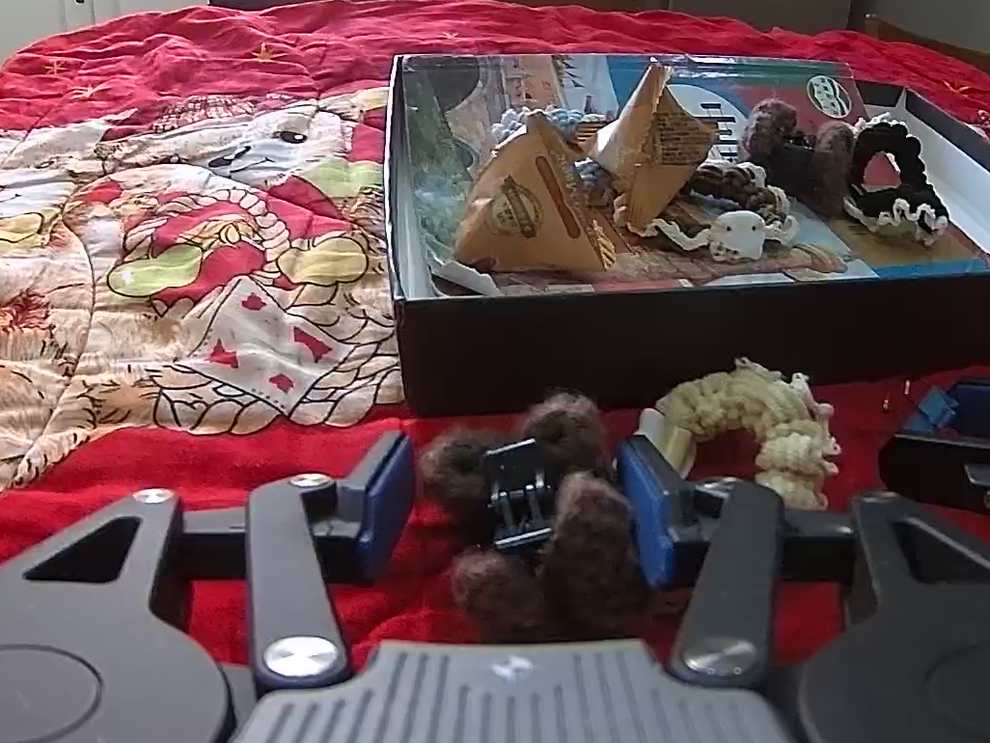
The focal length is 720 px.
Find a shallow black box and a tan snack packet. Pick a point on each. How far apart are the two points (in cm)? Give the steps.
Shallow black box: pixel (471, 353), depth ≈ 18.8 cm
Tan snack packet: pixel (524, 218), depth ≈ 23.7 cm
Gap across the image ≈ 4.2 cm
Depth gap = 23.7 − 18.8 = 4.9 cm
Straight-line distance = √(gap across the image² + depth gap²) = √(4.2² + 4.9²) = 6.5 cm
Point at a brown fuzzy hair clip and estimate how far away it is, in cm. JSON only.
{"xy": [583, 584], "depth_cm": 13.0}
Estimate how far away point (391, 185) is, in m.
0.24
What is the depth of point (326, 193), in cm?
29.8
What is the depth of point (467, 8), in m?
0.55
